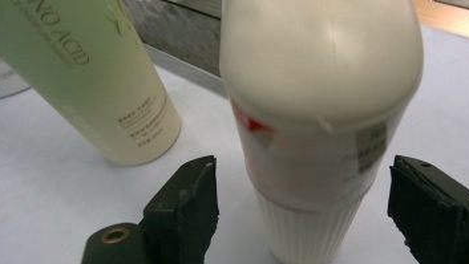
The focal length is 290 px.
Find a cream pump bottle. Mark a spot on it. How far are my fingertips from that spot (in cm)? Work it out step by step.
Where the fingertips would meet: pixel (301, 175), depth ≈ 11.2 cm
Cream pump bottle: pixel (71, 45), depth ≈ 16.2 cm
Forward = object depth − fingertip depth = 16.2 − 11.2 = 5.0 cm
Right of the fingertips ≈ -12.6 cm
Down from the fingertips ≈ -7.0 cm
Total distance = √(forward² + right² + down²) = √(5.0² + (-12.6)² + (-7.0)²) = 15.3 cm
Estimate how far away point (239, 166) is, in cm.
25.5
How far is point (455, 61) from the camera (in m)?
0.311
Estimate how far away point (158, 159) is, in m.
0.264
